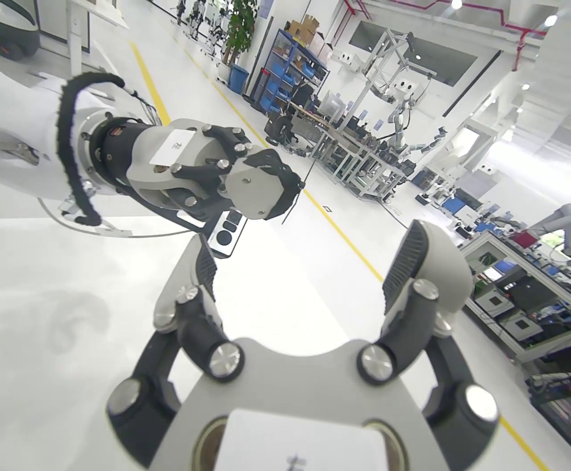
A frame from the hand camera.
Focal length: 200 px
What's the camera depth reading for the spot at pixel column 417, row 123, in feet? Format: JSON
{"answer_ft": 17.6}
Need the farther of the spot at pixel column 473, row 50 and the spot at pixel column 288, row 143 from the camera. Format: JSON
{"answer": "spot at pixel column 473, row 50"}
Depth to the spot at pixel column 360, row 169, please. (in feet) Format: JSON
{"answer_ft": 13.6}
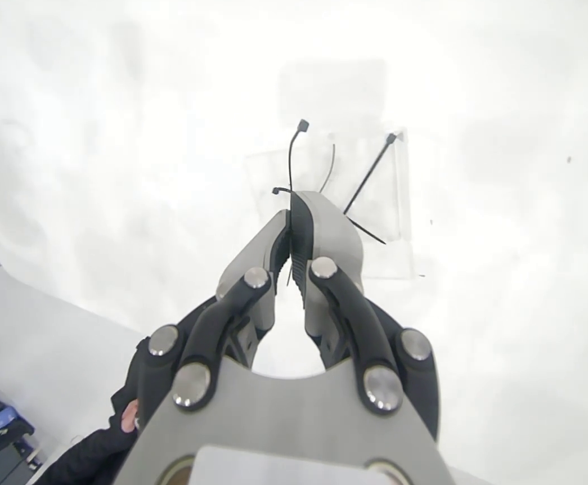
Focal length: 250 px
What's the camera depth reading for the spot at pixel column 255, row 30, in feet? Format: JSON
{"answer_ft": 0.5}
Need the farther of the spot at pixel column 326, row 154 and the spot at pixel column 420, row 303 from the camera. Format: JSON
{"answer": "spot at pixel column 420, row 303"}
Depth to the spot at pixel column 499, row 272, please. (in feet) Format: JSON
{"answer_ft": 0.6}
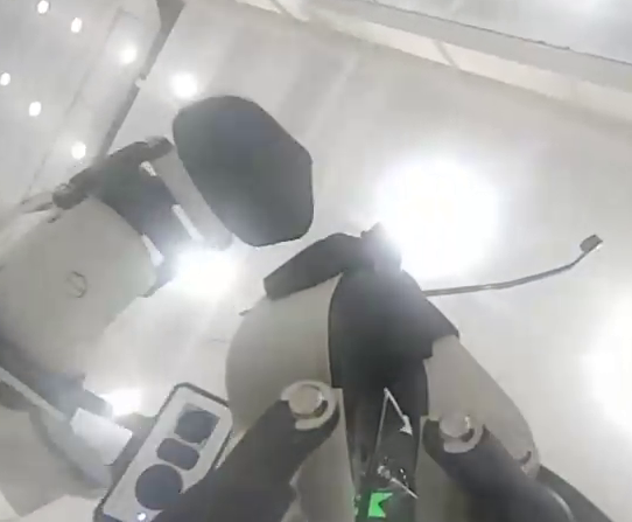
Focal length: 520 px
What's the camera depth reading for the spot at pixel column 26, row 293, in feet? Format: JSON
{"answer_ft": 0.6}
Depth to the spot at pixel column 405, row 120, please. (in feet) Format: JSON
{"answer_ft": 17.3}
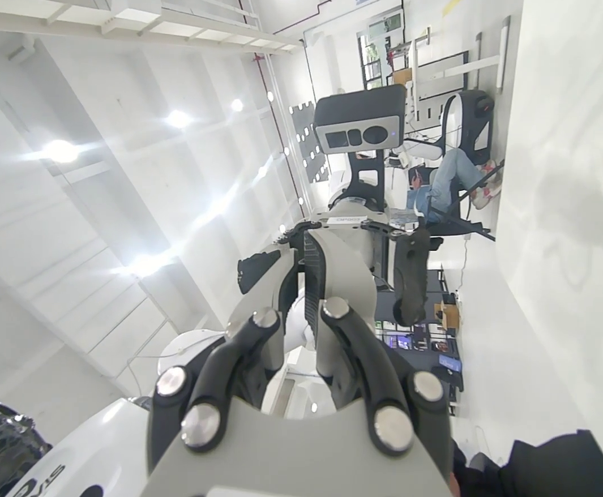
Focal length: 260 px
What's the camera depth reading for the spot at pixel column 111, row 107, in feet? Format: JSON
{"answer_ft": 10.9}
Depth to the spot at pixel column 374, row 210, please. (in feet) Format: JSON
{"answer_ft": 0.8}
